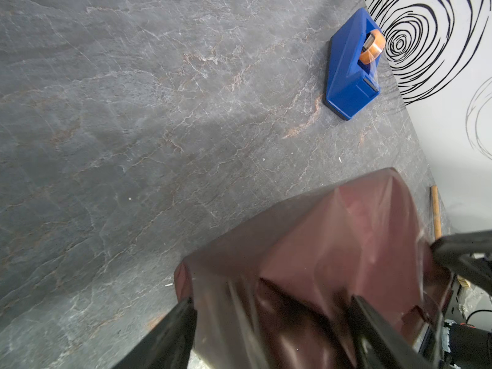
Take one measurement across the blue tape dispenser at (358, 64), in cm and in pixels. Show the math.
Real size: about 8.0 cm
Opposite edges: (328, 61), (377, 66)
Size in pixels = sqrt((377 - 328)^2 + (66 - 61)^2) = 49 px
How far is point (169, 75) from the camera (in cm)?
20.4
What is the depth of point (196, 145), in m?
0.20
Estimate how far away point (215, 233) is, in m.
0.20
